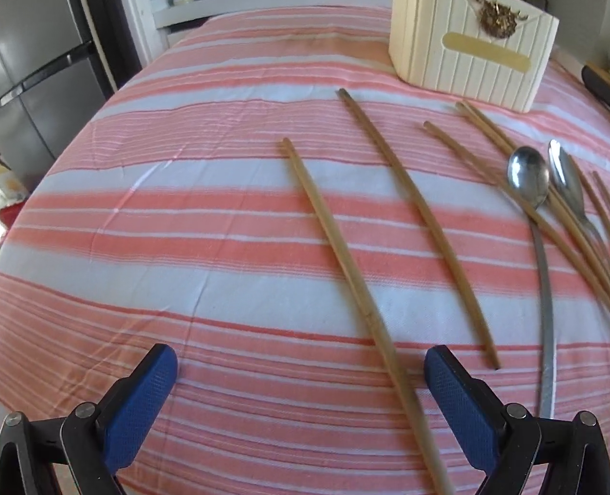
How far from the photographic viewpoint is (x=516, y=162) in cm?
15.7

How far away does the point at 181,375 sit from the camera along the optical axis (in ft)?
0.350

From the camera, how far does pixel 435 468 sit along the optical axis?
0.267ft

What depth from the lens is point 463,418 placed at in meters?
0.071

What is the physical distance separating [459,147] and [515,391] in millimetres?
161

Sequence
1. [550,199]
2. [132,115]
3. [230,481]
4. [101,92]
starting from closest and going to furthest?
[230,481]
[550,199]
[132,115]
[101,92]

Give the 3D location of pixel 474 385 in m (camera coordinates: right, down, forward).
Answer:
(0.054, 0.042, 0.075)

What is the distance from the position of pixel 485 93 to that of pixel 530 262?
19.5cm

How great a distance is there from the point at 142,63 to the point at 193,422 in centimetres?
77.5

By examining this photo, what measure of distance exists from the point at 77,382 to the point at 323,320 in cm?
12.5

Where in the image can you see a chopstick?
[366, 311]

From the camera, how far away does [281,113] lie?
211mm

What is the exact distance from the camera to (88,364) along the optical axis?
10.7 cm

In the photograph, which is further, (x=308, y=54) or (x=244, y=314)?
(x=308, y=54)

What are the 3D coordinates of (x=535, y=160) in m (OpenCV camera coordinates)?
(0.158, -0.062, 0.152)

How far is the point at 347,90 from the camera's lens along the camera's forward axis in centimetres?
23.1

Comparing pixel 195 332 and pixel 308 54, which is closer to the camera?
pixel 195 332

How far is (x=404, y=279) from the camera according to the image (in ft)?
0.425
